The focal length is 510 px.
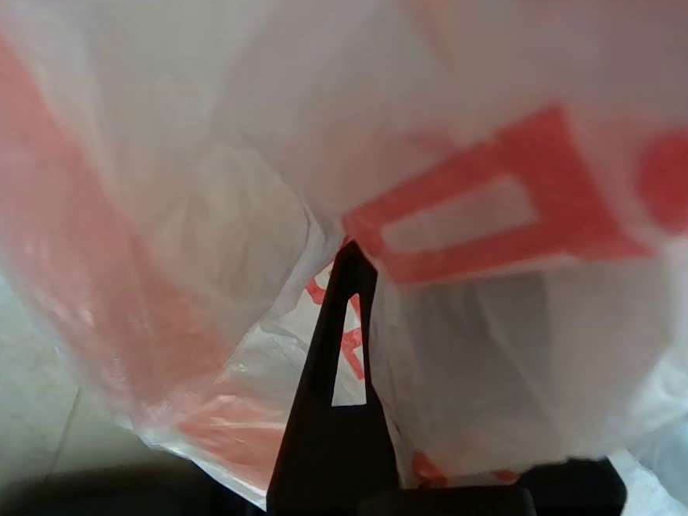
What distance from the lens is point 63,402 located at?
0.46 meters

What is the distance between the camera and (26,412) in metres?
0.46

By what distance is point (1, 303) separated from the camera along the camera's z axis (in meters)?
0.38

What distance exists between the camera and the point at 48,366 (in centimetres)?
43.0

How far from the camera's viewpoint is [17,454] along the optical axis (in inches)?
19.92
